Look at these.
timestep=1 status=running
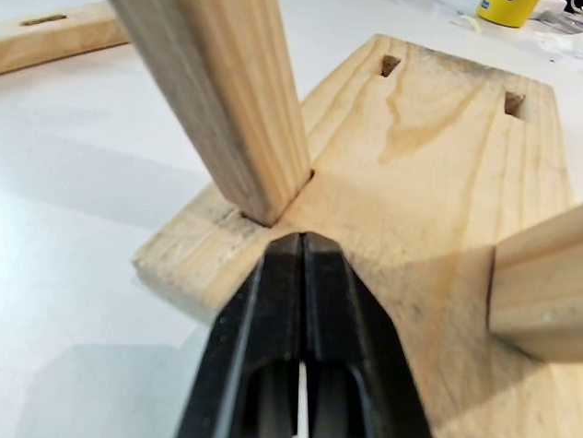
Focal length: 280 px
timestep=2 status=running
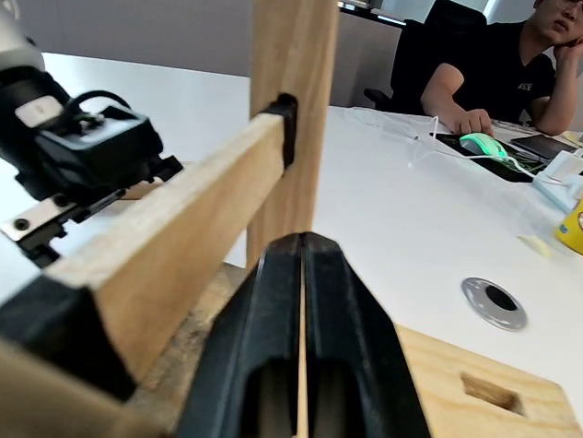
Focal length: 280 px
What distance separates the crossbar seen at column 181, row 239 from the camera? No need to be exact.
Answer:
7 centimetres
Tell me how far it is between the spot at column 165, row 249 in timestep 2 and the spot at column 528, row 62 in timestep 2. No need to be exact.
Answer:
141 centimetres
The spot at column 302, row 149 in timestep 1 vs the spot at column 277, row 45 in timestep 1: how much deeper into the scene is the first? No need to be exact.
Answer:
3 centimetres
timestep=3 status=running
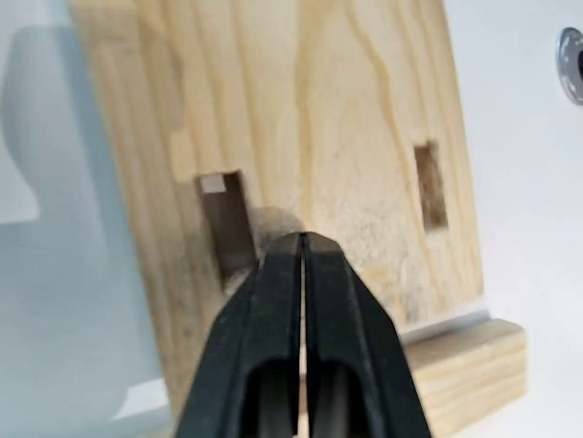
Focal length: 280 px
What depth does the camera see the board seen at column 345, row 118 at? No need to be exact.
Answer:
11 centimetres
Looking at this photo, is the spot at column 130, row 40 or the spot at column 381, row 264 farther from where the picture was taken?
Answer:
The spot at column 381, row 264
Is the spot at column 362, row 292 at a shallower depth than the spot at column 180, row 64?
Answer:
Yes
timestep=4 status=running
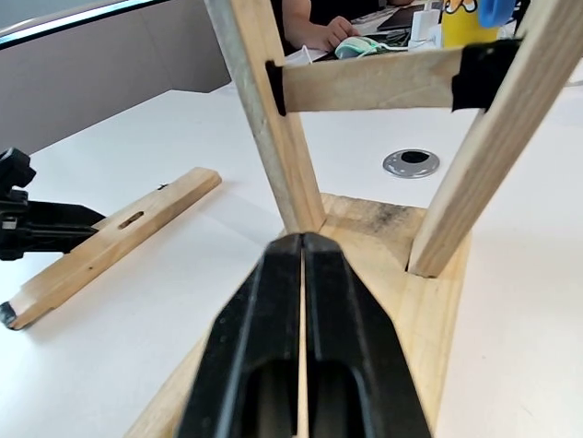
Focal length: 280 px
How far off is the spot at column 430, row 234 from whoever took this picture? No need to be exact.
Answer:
16 centimetres
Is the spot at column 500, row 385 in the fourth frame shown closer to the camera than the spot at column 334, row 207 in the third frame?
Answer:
No
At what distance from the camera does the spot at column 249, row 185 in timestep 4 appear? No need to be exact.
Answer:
35 centimetres
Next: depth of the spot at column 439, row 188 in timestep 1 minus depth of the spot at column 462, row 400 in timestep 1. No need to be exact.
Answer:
5 centimetres
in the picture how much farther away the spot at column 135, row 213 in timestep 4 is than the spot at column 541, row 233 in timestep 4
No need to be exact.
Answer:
10 centimetres
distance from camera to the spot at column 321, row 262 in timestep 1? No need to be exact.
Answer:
8 centimetres
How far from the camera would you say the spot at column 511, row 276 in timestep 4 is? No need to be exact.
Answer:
19 centimetres
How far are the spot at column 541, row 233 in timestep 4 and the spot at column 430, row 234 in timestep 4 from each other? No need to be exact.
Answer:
12 centimetres
